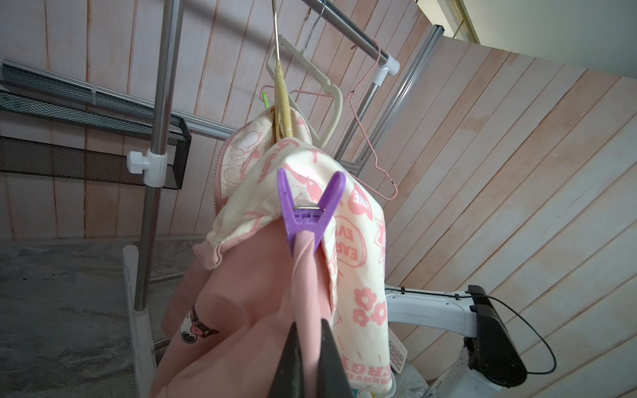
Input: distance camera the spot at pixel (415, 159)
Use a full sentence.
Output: Judging by eye, the spot at pixel (415, 159) is 88.8 cm from the camera.
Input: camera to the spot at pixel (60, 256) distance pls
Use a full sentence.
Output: The distance between the lens and the spot at pixel (60, 256) is 53.2 cm.
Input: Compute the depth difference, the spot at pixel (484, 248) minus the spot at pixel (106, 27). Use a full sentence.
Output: In this image, the spot at pixel (484, 248) is behind the spot at pixel (106, 27) by roughly 27.7 cm.
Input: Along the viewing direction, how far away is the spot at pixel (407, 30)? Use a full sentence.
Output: The depth at the spot at pixel (407, 30) is 78.4 cm.
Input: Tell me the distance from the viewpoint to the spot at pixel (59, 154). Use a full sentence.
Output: The spot at pixel (59, 154) is at a depth of 43.3 cm.
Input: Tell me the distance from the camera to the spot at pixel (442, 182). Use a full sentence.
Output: In this image, the depth of the spot at pixel (442, 182) is roughly 81.5 cm.
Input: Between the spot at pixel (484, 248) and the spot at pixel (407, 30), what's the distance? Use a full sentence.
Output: A string stretched from the spot at pixel (484, 248) to the spot at pixel (407, 30) would measure 74.3 cm.
